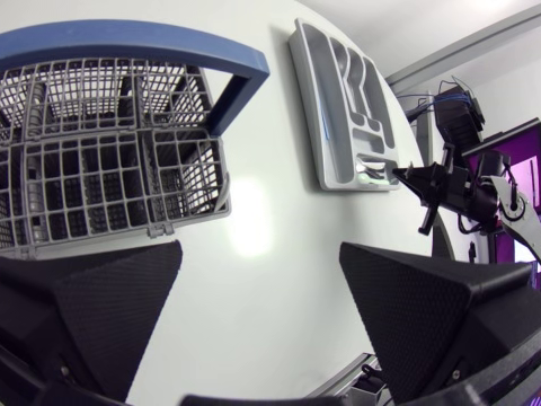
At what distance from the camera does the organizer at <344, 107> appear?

45 cm

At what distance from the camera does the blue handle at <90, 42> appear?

6 cm

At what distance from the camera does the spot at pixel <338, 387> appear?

35 cm

